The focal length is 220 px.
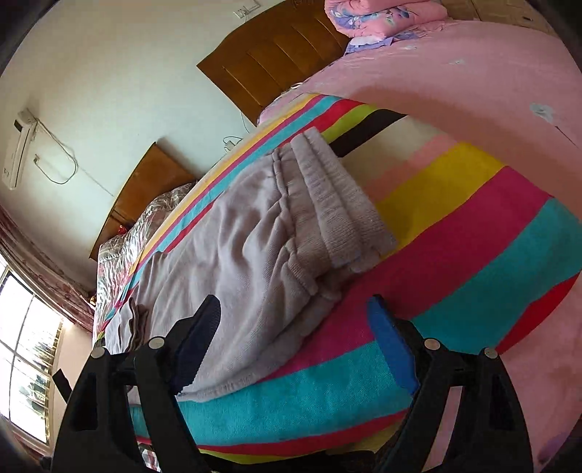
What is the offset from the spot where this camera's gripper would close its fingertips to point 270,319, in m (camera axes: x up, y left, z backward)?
(-0.011, 0.014, 0.000)

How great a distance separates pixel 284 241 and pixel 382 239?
6.6 cm

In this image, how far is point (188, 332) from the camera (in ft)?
0.259

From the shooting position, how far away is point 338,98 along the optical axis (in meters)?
0.326

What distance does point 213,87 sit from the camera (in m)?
1.229

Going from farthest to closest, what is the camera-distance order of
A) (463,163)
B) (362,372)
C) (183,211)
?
1. (183,211)
2. (463,163)
3. (362,372)

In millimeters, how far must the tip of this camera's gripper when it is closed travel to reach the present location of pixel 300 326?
20

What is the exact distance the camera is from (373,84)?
0.527 meters

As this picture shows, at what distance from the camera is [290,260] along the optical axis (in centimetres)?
13.5

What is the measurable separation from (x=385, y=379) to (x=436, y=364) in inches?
1.87

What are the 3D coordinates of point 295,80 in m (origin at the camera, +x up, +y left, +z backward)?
(1.018, -0.017, -1.169)

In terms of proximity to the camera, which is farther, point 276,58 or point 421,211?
point 276,58

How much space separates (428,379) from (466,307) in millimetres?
60

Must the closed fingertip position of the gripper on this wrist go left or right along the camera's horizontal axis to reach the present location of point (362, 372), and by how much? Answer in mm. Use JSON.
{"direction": "right", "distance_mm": 37}

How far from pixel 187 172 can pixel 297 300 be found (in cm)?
173.4

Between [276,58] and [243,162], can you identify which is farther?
[276,58]

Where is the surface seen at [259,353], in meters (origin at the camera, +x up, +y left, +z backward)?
(-0.073, 0.021, -0.132)

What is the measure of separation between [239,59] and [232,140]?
1.896ft

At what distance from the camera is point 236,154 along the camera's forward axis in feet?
1.585

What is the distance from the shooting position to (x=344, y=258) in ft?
0.423

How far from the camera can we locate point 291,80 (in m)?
1.167

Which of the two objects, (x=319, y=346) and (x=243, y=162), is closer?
(x=319, y=346)

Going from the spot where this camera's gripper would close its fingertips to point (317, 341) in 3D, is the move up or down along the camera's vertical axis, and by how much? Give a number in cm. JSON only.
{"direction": "down", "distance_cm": 2.8}

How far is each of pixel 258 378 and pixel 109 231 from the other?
2.267 meters

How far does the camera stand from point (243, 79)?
1.130 meters

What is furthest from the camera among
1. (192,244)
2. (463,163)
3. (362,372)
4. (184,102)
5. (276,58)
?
(184,102)

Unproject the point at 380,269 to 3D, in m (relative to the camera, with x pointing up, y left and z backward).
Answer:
(-0.018, -0.056, -0.136)
